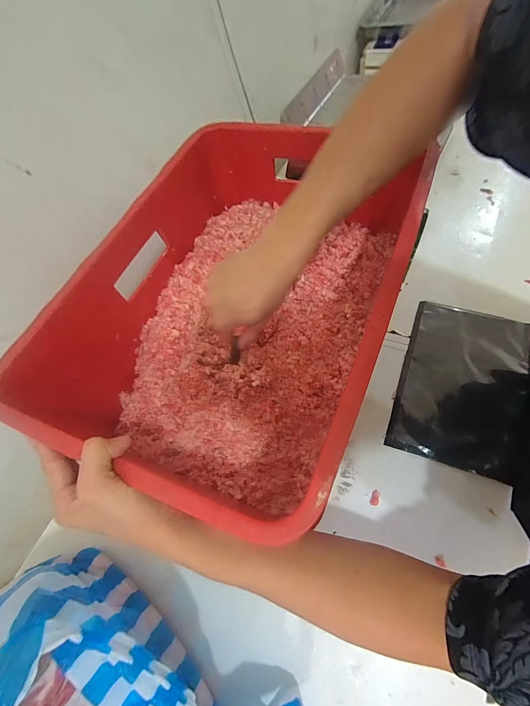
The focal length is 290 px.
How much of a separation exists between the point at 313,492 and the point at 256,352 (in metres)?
0.298

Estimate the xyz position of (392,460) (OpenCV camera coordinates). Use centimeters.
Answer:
(19.9, 17.0, 43.3)

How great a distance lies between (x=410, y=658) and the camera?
206mm

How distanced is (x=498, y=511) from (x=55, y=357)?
2.009 feet

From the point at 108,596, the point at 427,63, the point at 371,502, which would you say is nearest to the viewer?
the point at 427,63

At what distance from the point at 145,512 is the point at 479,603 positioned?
0.283 m

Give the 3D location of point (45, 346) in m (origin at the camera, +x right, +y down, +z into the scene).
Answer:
(-0.247, -0.003, 0.345)

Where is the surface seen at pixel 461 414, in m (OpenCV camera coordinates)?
(0.313, 0.102, 0.448)

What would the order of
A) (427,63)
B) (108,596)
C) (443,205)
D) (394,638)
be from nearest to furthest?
1. (394,638)
2. (427,63)
3. (108,596)
4. (443,205)

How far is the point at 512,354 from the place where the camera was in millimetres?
488

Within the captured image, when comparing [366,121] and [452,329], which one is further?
[452,329]

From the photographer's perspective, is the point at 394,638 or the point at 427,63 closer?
the point at 394,638

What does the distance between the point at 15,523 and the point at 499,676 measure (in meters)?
0.698

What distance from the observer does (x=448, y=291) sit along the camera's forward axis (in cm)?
61.4

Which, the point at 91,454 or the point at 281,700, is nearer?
the point at 91,454

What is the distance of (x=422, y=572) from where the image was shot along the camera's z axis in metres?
0.247

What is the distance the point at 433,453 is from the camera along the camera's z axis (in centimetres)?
42.4

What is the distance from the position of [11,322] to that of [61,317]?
6.22 inches

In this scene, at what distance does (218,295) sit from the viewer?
1.092ft

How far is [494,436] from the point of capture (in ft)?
1.377

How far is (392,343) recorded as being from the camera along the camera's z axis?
54.2 centimetres

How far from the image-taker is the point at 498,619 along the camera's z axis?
7.59 inches

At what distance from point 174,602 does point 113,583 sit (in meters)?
0.085
